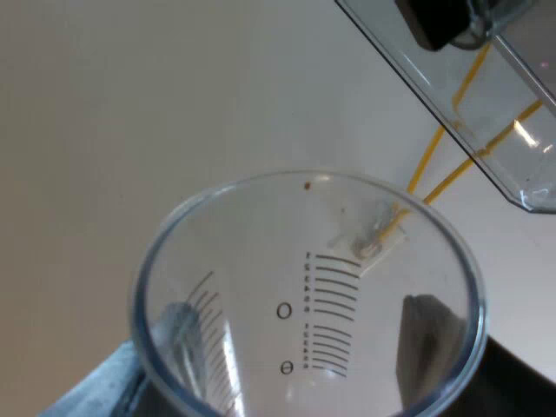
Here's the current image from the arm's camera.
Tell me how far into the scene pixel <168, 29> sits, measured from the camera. 0.878 m
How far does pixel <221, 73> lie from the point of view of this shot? 0.879 m
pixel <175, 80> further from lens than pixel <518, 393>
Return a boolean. true
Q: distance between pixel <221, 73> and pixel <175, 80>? 0.077 m
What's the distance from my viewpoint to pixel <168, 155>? 0.888 m
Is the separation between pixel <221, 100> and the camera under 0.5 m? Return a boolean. false
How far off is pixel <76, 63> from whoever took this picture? 0.889 m
